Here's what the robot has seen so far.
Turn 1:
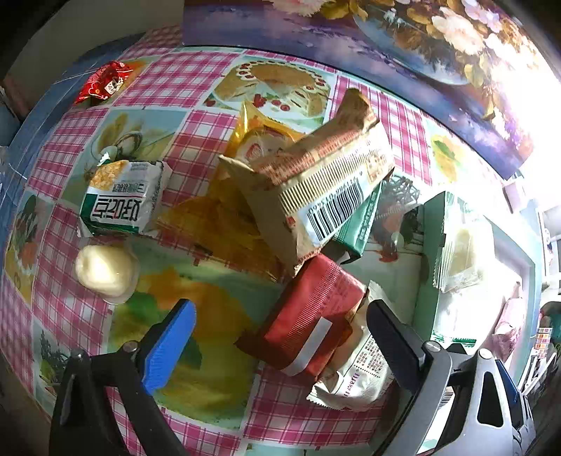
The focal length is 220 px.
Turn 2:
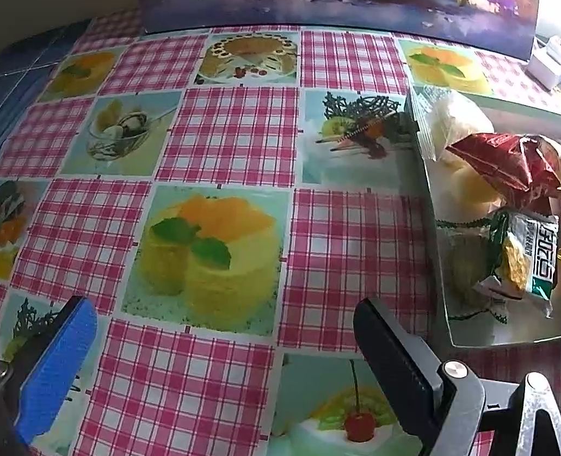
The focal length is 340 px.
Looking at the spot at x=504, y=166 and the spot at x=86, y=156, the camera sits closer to the spot at x=504, y=166.
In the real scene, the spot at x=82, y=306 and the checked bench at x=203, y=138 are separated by nine inches, point to point.
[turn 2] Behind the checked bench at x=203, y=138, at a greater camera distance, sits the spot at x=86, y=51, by four inches.
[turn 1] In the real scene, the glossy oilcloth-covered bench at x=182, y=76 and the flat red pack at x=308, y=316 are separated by eleven inches, point to point.
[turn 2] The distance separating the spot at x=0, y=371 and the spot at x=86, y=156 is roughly twelve inches.
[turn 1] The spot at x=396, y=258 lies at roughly six inches from the camera.
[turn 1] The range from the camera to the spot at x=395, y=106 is eight inches.
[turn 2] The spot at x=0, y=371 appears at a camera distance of two inches.
